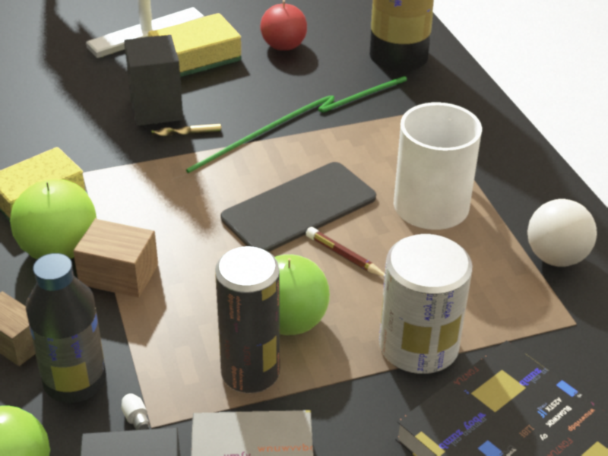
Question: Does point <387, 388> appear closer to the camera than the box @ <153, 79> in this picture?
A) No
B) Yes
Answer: B

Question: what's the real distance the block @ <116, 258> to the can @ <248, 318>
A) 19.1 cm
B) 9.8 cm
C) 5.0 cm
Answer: A

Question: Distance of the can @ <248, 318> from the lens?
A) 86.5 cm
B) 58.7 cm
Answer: A

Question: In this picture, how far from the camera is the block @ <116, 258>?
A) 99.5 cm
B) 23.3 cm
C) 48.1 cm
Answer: A

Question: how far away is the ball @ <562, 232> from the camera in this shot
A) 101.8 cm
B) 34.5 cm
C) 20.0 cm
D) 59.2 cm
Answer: A

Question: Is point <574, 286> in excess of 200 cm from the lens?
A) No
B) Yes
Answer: A

